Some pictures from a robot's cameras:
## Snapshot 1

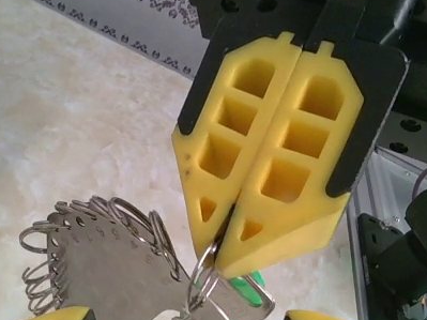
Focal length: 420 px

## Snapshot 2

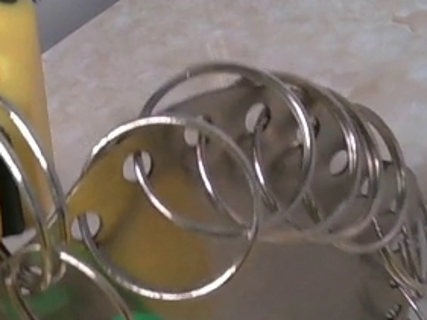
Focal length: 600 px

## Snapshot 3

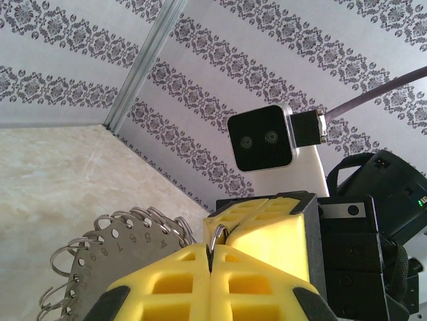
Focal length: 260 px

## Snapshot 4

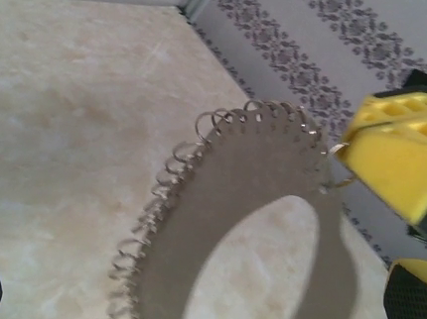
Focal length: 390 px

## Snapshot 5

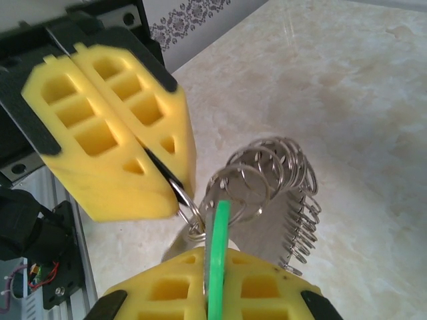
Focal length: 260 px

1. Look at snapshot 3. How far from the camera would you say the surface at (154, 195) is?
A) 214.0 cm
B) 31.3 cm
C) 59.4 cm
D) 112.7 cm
C)
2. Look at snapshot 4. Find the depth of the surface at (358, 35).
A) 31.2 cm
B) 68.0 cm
B)
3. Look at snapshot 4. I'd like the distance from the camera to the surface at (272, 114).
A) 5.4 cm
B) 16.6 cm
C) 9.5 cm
B)
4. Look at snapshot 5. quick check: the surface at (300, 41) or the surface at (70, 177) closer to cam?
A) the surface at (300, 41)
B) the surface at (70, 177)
B)
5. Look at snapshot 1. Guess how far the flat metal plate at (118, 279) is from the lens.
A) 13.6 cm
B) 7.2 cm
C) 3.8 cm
A)
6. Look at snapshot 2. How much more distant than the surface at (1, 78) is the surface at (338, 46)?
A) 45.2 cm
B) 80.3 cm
A)
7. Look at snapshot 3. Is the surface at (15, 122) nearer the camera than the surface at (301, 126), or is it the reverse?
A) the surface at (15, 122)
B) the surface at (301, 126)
B)
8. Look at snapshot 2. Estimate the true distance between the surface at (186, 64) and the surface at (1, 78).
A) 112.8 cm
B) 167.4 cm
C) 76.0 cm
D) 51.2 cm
D)
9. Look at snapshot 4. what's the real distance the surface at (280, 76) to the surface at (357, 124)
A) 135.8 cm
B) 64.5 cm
B)
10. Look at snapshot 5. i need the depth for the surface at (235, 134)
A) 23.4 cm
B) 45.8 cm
B)
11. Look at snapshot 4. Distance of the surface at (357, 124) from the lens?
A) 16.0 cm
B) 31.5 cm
A)
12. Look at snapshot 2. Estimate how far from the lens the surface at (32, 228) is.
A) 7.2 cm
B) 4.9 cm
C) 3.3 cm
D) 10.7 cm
A)
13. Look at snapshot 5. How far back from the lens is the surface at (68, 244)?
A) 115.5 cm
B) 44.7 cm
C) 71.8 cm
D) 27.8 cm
B)
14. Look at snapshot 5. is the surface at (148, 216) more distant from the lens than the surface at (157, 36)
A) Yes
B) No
B)
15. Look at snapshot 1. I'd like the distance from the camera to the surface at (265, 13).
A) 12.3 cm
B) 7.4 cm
A)
